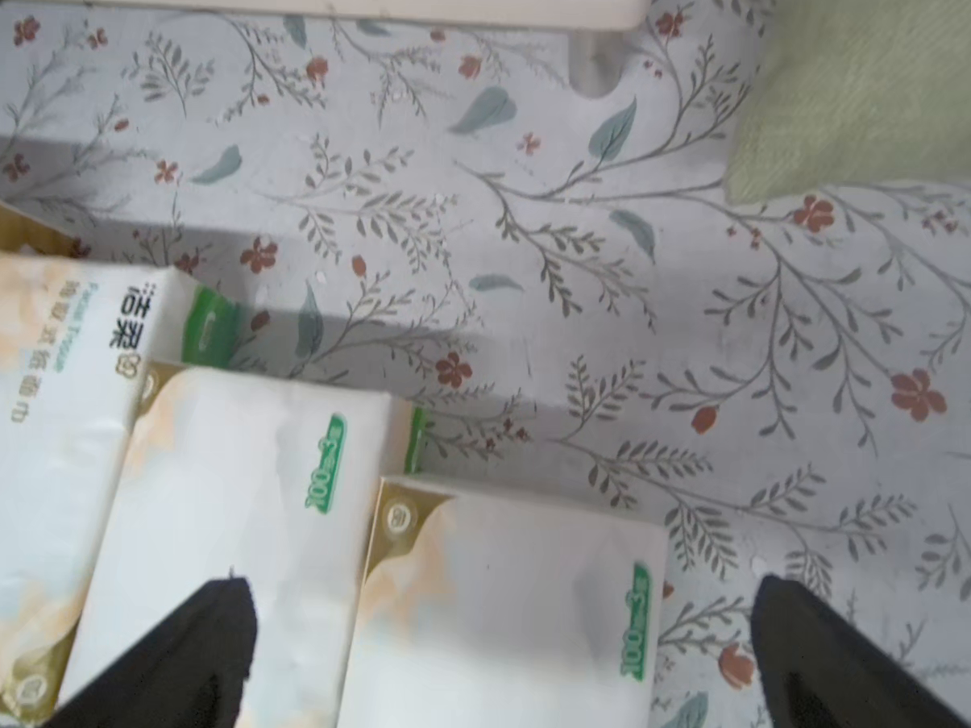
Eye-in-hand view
Input: How much space is there between your fingertips and the soft white tissue pack at [259, 459], in meters? Roughly is fine.
Output: 0.11 m.
